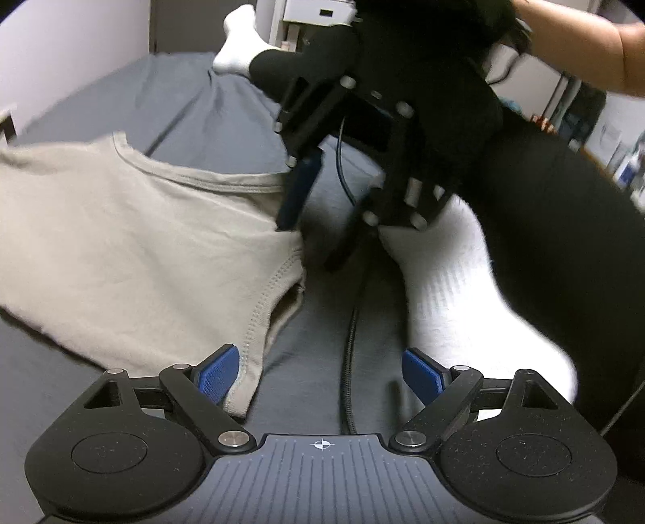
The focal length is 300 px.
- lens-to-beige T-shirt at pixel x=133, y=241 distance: 0.185m
